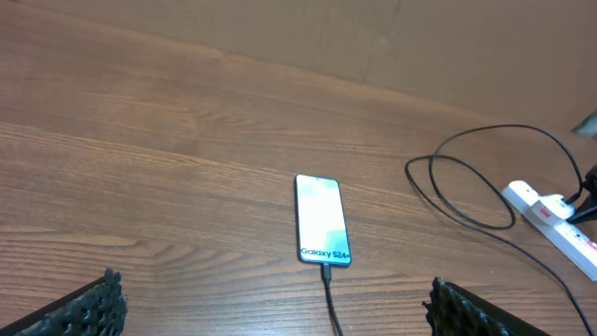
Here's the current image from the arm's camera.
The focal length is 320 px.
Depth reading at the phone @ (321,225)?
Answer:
47.3 cm
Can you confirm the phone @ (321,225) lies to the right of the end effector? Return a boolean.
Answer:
true
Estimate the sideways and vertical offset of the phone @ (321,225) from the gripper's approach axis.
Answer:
6.2 cm right / 19.6 cm down
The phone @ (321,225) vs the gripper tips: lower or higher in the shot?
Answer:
higher
